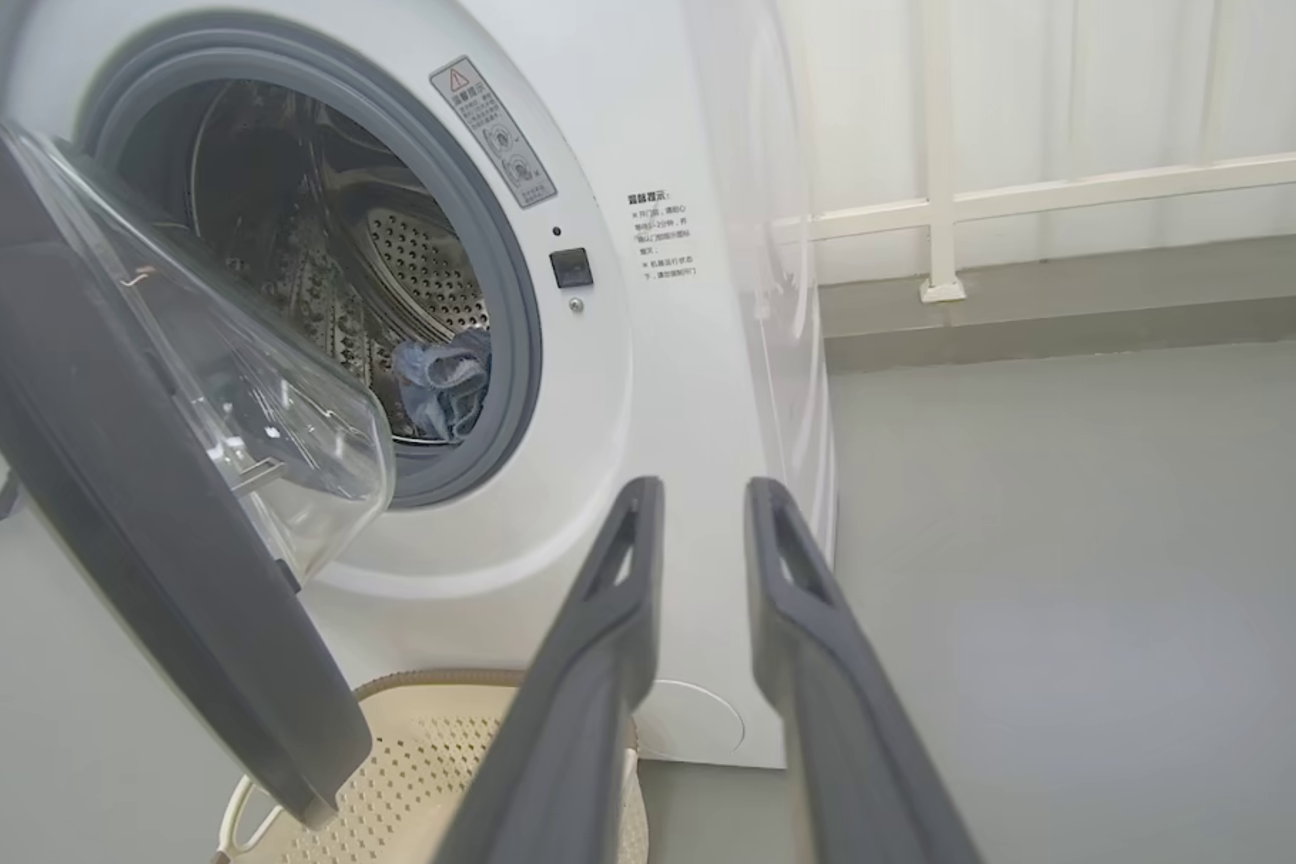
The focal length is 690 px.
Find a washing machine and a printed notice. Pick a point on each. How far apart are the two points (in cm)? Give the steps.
Washing machine: at (509, 30), depth ≈ 32.1 cm
Printed notice: at (465, 90), depth ≈ 35.4 cm
Difference across the image ≈ 3.4 cm
Depth difference = 35.4 - 32.1 = 3.3 cm
Straight-line distance = sqrt(difference across the image^2 + depth difference^2) = sqrt(3.4^2 + 3.3^2) = 4.7 cm
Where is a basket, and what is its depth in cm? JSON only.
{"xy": [434, 710], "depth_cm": 57.3}
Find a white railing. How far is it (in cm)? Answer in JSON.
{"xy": [947, 201], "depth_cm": 104.1}
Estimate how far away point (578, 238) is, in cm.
38.0
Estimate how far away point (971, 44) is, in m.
0.964
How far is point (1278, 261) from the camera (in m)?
1.001
